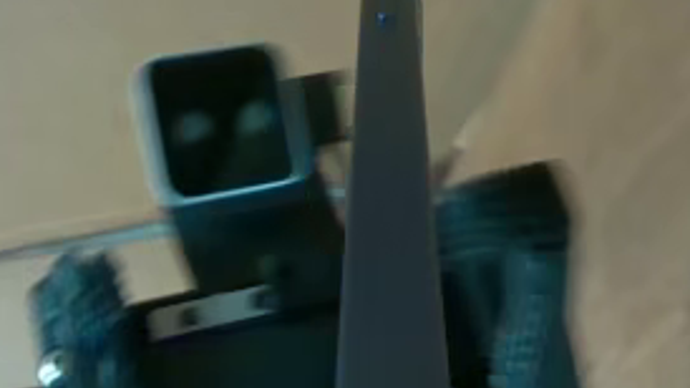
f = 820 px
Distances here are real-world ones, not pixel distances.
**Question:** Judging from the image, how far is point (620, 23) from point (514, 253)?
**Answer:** 36.3 centimetres

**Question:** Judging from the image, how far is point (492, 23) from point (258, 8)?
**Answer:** 18.6 centimetres

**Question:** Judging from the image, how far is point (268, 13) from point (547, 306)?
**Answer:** 41.2 centimetres

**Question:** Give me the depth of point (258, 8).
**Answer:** 54.5 centimetres

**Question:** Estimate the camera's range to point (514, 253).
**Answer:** 18.6 centimetres

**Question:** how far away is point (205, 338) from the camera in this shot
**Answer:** 21.4 centimetres

